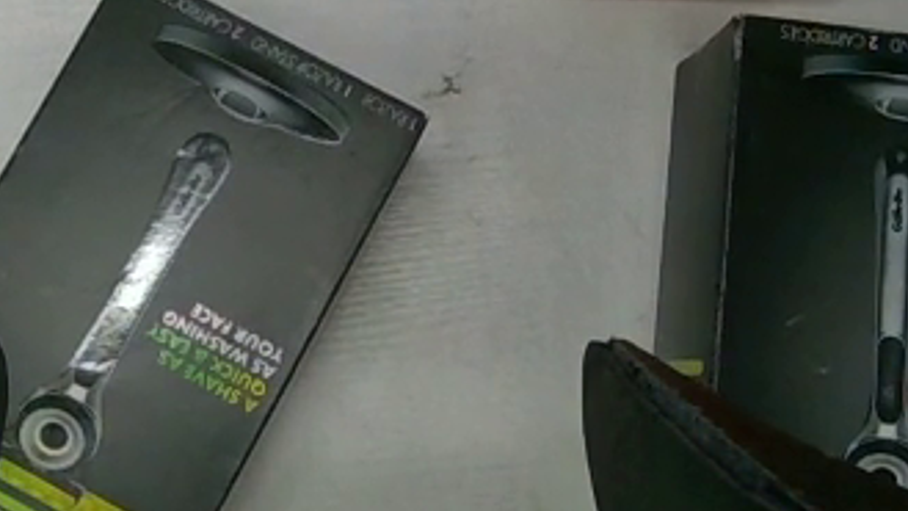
Once the photo is flipped left to right, which side of the frame holds the black-and-lime pack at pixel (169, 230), right or left?

Right

With the gripper at the image centre, which of its sides is less likely to bump the black-and-lime pack, left or right?

Right

